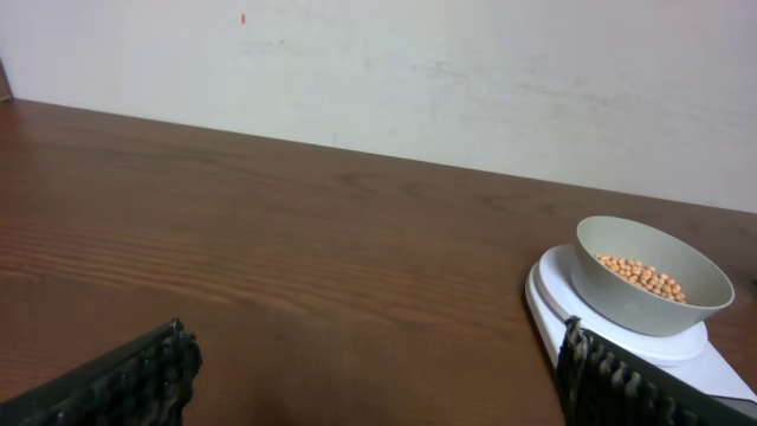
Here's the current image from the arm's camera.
Give me the in-plane correction for aiming the gripper at the scale at pixel 684,354. Measure in millimetres. Digits only. Count right and down as positive.
Answer:
[+237, +158]
Tell me the distance from the viewpoint to the scale at pixel 684,354. Measure in millimetres. Digits only.
Answer:
298
Is the bowl at pixel 619,237 to the gripper's left or to its right?
Answer:
right
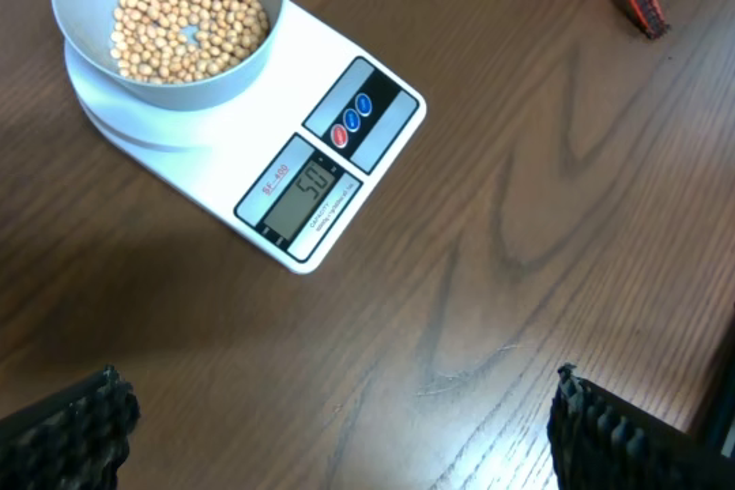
Give me the in-plane correction for aiming the gripper at the bowl at pixel 196,93. Measure in millimetres. Digits only. Positive means right and down.
Answer:
[-78, -43]
Tell me the distance from the viewpoint to the bowl at pixel 196,93. Measure in millimetres. Digits only.
Answer:
229
Is the scale at pixel 278,157 to the gripper's left or to its right?
Answer:
left
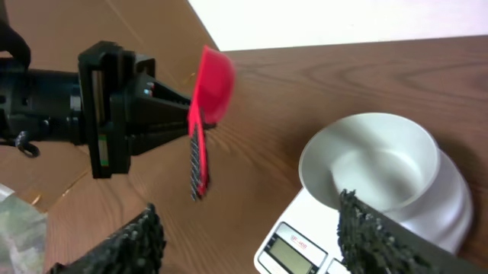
Give me the in-plane correction for aiming the gripper at the white scale at pixel 299,250. Measure in millimetres. Digits only. Positive means right and down.
Answer:
[+62, +153]
Tell me the distance from the viewpoint to the white scale at pixel 299,250. Measure in millimetres. Digits only.
Answer:
266
Is the red plastic measuring scoop at pixel 214,87 to the gripper's left or to its right?
Answer:
left
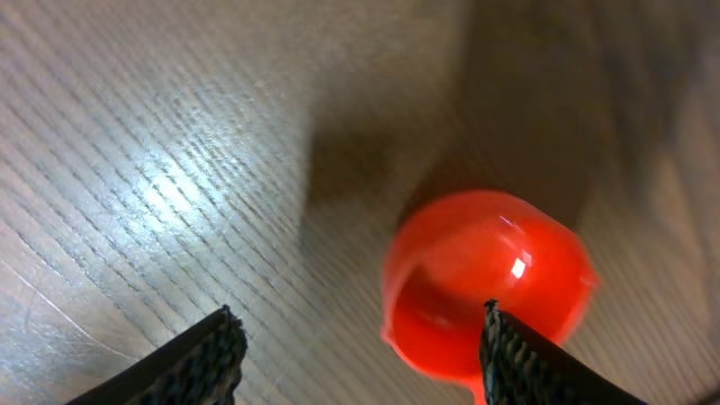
Tell me the distance from the viewpoint to the red plastic measuring scoop at pixel 480,249. Measure in millimetres. Digits only.
Answer:
133
Is the red plastic measuring scoop at pixel 480,249 to the gripper's left or to its right?
Answer:
right
